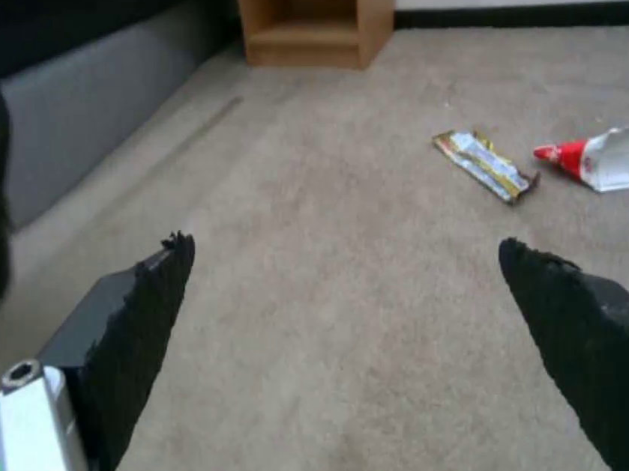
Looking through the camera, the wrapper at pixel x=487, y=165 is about 63.2 centimetres away.
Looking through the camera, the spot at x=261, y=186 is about 70.2 centimetres away.
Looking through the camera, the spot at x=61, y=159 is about 76.4 centimetres away.
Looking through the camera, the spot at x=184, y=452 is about 37.3 centimetres away.
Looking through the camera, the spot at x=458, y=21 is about 117.7 centimetres away.
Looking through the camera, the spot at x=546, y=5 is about 106.3 centimetres away.
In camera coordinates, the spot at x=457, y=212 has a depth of 57.6 centimetres.
